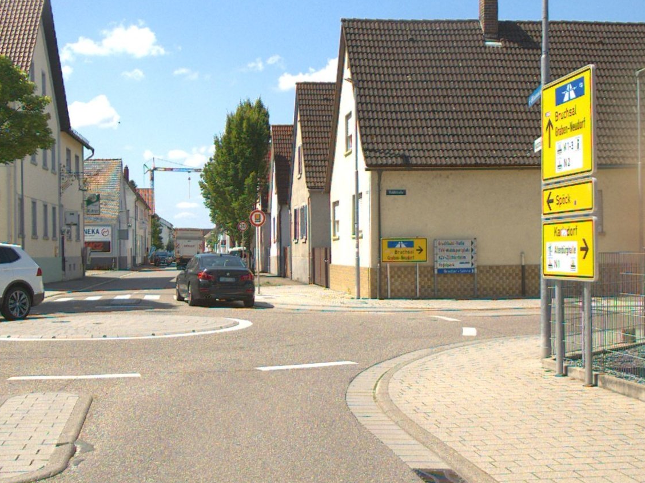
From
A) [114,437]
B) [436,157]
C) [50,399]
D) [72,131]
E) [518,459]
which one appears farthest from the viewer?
[72,131]

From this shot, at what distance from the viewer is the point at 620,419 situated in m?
8.20

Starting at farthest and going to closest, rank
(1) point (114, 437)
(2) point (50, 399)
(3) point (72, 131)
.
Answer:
(3) point (72, 131) > (2) point (50, 399) > (1) point (114, 437)

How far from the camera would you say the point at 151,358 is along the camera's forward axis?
12643 millimetres

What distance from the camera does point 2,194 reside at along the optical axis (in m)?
39.0

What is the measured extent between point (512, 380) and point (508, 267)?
18.2 m

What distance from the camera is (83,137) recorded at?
56.1 m

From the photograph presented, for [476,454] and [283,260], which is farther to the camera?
[283,260]

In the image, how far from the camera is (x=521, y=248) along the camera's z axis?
2848 centimetres

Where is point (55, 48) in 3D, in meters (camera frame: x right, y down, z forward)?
(-13.73, -9.44, 46.86)

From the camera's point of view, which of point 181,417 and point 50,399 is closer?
point 181,417

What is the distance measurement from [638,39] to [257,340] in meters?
22.8

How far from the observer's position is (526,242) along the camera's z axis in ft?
93.6

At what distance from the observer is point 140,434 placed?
7568 millimetres

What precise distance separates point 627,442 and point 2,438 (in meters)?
4.88

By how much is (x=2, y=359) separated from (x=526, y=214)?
19.3 metres

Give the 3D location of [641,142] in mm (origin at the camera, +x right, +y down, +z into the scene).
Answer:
(9977, -2961, 29457)

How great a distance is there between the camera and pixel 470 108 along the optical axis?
29.7 m

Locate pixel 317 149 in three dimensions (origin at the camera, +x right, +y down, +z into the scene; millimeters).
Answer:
(-240, -4045, 42829)

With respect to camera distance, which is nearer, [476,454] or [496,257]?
[476,454]

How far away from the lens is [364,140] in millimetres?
28147

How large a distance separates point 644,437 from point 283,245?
154ft

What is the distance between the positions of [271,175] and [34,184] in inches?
771
